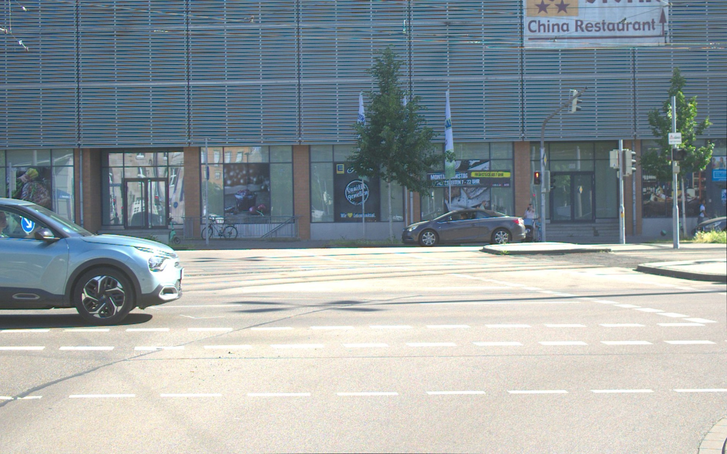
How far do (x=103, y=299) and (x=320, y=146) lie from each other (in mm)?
48152

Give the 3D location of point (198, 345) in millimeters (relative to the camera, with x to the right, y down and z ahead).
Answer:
(-1673, 1267, 13389)

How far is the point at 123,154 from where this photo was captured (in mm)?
65651

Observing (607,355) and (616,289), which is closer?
(607,355)

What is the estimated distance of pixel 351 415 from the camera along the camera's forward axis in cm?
939

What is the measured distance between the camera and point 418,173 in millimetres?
54780

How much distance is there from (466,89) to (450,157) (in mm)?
8525

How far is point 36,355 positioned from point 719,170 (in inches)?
2131

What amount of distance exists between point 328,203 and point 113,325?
48072 millimetres

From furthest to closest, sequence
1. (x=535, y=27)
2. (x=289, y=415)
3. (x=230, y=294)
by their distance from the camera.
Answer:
1. (x=535, y=27)
2. (x=230, y=294)
3. (x=289, y=415)

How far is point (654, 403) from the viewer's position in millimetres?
10086

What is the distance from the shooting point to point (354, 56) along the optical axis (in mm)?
62423

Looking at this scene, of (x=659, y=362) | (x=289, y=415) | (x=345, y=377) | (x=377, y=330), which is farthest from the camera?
(x=377, y=330)

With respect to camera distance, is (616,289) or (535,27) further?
(535,27)

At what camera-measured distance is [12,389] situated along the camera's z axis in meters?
10.5

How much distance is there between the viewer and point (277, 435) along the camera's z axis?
8579 millimetres

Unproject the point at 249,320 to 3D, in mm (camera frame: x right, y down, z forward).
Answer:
(-1359, 1191, 15816)

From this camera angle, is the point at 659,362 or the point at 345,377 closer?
the point at 345,377

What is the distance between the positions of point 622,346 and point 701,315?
3704mm

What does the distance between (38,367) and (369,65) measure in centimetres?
5151

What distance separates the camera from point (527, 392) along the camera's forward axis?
10.5 meters

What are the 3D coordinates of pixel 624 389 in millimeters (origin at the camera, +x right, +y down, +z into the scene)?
(2167, 1367, 10667)

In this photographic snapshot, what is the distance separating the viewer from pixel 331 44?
62535 mm
